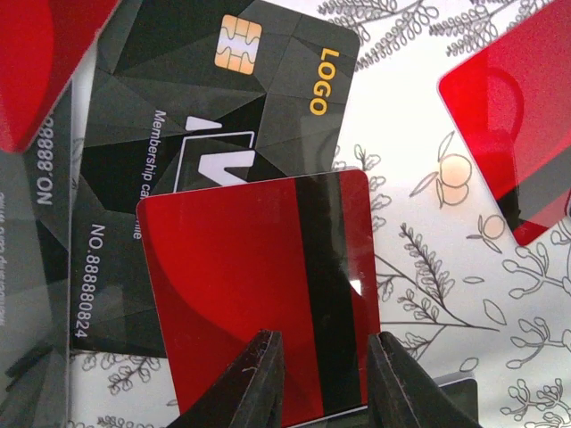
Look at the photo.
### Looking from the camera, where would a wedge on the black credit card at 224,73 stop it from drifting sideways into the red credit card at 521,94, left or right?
right

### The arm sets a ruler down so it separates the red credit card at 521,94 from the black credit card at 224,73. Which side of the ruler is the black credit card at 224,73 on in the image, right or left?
left

